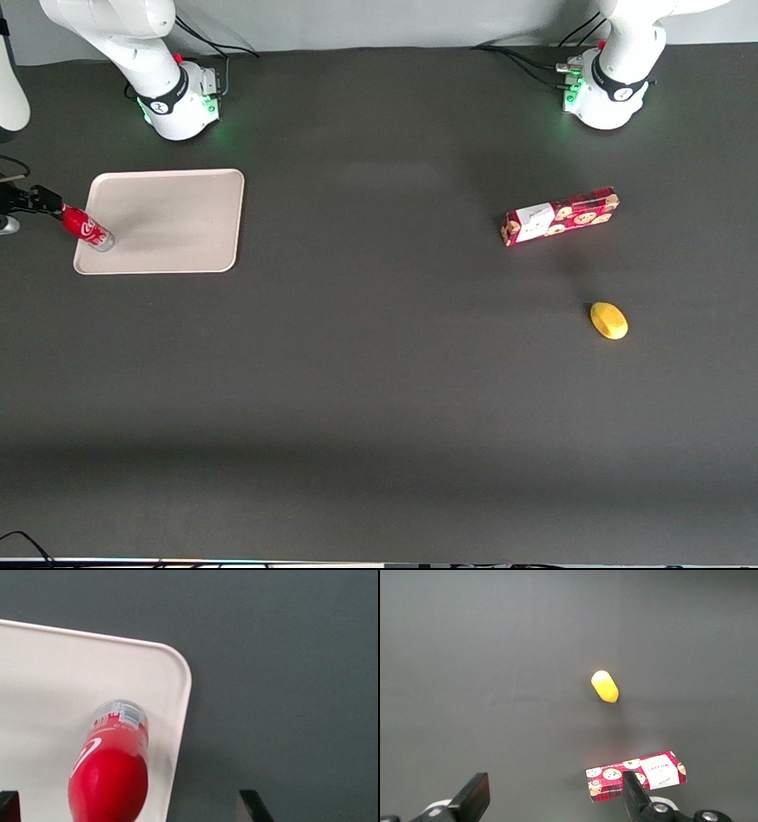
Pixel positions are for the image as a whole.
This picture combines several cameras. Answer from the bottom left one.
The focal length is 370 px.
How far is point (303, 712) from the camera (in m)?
0.327
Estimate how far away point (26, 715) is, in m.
0.321
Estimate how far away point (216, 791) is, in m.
0.342
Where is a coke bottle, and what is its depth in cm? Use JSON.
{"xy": [110, 794], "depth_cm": 18.7}
